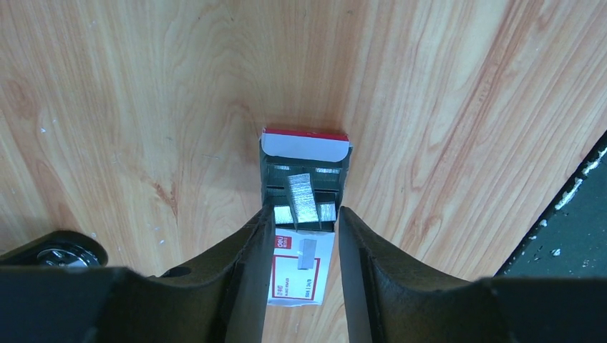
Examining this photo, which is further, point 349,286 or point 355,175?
point 355,175

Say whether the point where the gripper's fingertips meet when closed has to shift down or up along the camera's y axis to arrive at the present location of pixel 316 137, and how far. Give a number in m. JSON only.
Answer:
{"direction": "up", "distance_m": 0.033}

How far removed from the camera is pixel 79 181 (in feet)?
0.53

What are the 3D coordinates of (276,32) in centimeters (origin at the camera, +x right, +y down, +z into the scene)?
(-1.2, -5.5, 11.9)

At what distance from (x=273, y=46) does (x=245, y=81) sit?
1.9 centimetres

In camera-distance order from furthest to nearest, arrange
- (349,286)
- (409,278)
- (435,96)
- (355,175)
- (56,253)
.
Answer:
(56,253) → (355,175) → (435,96) → (349,286) → (409,278)

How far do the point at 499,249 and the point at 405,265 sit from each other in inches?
5.52

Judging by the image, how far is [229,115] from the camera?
13.8cm

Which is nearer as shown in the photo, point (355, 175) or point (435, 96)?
point (435, 96)

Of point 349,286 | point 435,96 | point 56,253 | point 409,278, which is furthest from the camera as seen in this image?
point 56,253

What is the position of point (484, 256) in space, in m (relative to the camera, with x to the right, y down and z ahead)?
(0.107, 0.051, 0.188)

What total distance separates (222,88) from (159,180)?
6.4cm

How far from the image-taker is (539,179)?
155mm

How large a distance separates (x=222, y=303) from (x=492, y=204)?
0.16m

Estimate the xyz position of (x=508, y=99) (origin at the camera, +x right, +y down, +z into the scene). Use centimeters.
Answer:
(8.6, -3.2, 13.2)

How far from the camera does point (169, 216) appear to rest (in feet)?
0.57

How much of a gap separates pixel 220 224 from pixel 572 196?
0.619ft

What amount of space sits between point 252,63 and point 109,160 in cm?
9.0

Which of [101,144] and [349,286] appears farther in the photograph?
[101,144]

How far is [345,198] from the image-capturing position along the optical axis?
164mm

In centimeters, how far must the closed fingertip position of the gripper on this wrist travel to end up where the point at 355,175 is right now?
3.0

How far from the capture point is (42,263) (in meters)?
0.18

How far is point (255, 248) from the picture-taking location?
93 millimetres

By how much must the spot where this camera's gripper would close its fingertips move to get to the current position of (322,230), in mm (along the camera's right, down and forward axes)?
(8, 12, 14)

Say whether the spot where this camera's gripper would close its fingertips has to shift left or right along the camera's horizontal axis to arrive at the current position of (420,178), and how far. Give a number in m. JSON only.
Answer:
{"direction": "right", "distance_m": 0.058}

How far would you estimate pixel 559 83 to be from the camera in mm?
127

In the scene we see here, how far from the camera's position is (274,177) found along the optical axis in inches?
5.76
